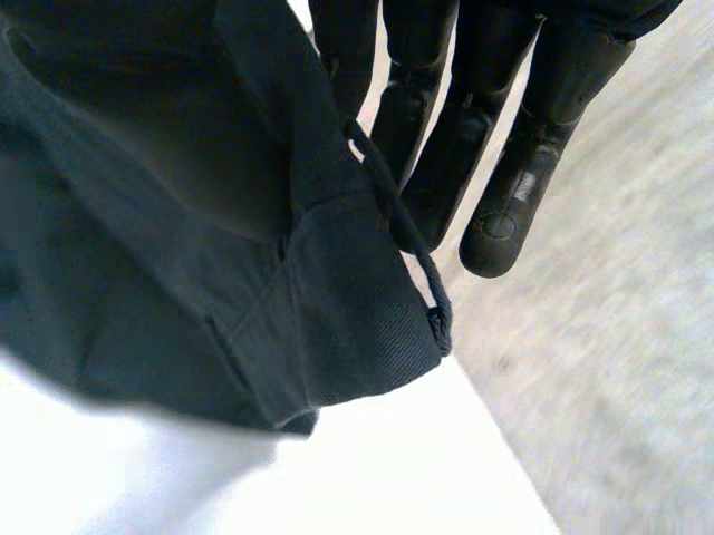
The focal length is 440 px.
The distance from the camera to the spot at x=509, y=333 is 690 mm.
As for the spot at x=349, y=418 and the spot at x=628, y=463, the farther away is the spot at x=628, y=463.
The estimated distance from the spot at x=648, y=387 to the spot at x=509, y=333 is 193 mm.
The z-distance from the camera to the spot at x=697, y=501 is 546 mm.
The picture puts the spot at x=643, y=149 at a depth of 590 mm.
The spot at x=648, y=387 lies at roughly 579 mm from the camera.
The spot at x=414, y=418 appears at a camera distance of 571 mm.
